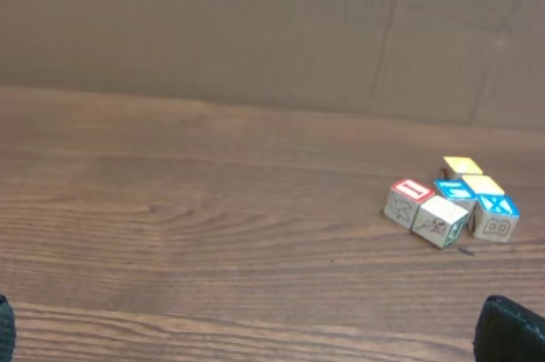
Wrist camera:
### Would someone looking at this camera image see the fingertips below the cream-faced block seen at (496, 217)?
Yes.

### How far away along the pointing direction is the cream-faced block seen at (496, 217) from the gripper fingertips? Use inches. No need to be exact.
Approx. 10in.

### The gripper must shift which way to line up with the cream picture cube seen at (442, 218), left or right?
Right.

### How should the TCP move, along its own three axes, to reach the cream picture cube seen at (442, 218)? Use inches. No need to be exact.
Right: 7in / down: 5in / forward: 10in.

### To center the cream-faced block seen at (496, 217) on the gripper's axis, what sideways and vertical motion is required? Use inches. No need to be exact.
Right: 9in / down: 5in.

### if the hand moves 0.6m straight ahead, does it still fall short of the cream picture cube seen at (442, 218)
No.

